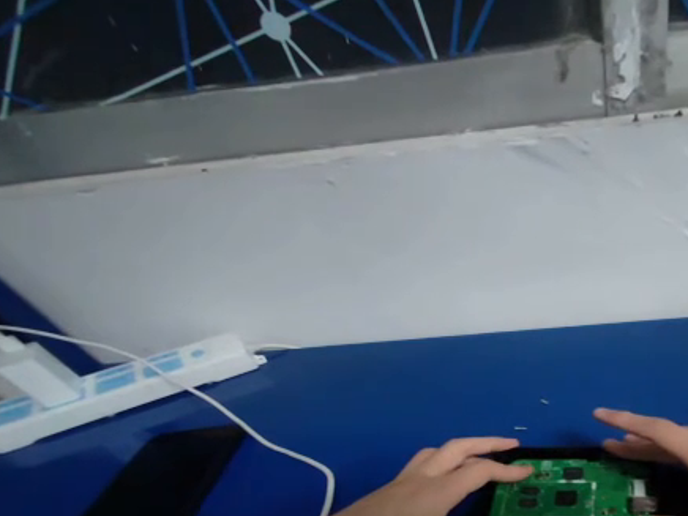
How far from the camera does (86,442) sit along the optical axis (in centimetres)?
54.9

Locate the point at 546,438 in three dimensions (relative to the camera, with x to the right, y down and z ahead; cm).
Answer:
(13.0, 16.2, 30.6)

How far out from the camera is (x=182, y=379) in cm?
58.7

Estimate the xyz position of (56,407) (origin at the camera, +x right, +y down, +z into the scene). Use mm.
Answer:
(-256, 192, 566)

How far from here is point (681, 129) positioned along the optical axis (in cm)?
37.6

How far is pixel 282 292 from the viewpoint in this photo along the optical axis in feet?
1.905

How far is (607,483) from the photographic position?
9.55 inches

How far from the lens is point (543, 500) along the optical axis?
24.9 cm

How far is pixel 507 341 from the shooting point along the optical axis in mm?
515

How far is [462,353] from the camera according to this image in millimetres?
507

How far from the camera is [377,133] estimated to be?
54.3 cm
